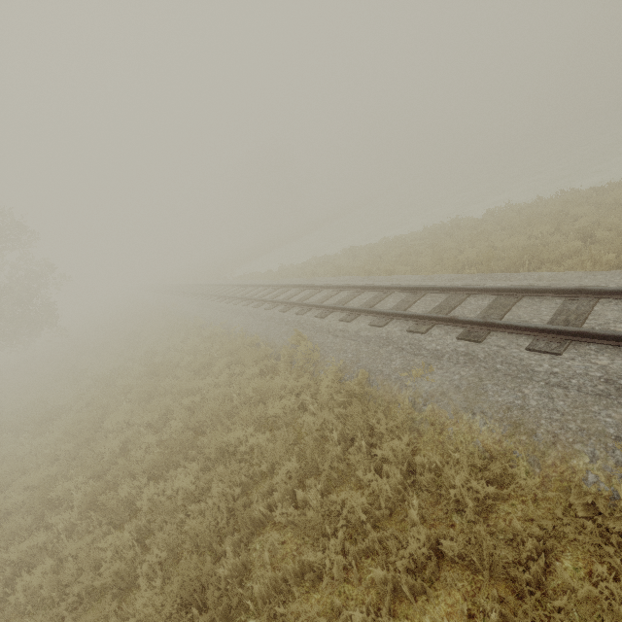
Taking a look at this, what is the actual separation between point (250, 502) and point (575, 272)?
8641 millimetres

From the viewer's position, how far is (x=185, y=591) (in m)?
3.85

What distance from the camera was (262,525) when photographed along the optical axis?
4.75m

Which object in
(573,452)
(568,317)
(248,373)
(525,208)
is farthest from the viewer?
(525,208)

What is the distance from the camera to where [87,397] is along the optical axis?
11.4 metres

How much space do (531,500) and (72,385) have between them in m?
17.0

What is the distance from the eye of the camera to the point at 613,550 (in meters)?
2.83

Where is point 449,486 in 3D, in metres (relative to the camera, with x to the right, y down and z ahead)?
(1.89, 2.40, 4.25)

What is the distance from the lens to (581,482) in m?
3.55

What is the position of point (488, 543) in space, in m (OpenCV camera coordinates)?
(1.79, 2.35, 3.15)

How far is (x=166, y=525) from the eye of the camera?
17.7ft

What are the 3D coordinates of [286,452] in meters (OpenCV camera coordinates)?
(-0.43, 2.47, 5.42)

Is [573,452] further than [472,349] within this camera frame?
No

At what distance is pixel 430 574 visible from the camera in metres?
3.31

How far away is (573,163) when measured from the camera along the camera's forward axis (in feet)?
83.5

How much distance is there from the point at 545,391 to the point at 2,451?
14847 mm

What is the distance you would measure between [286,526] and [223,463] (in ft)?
6.52

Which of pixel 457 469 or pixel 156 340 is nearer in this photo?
pixel 457 469

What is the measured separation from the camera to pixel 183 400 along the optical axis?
27.6ft

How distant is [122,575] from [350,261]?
15.3m

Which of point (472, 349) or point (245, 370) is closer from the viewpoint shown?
point (472, 349)

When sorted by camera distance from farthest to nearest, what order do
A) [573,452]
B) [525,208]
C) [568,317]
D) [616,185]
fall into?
[525,208], [616,185], [568,317], [573,452]
